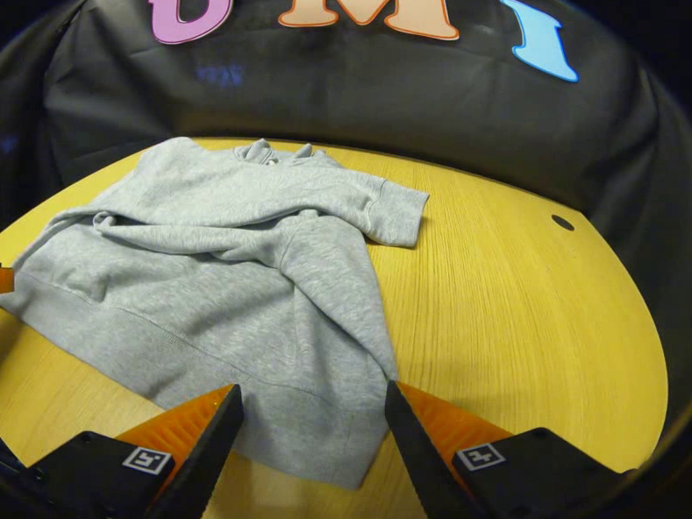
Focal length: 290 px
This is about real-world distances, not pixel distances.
Find the distance between pixel <455, 182> and pixel <347, 383>. Answer: 47.4cm
Pixel <347, 383> vs pixel <155, 188>: is the first one nearer the camera? Answer yes or no. Answer: yes
Estimate the distance from the camera to pixel <455, 182>. Answer: 50.0cm
Give the range difference of pixel <346, 198> relative to pixel <336, 452>. Answer: 17.2cm
